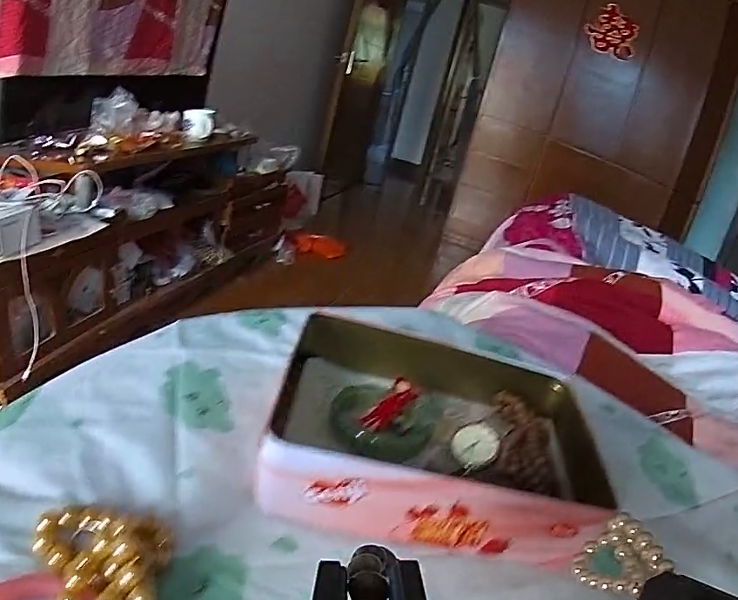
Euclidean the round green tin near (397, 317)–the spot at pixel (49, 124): Can't see any round green tin
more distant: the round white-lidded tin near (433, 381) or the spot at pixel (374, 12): Not found
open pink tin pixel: (400, 505)
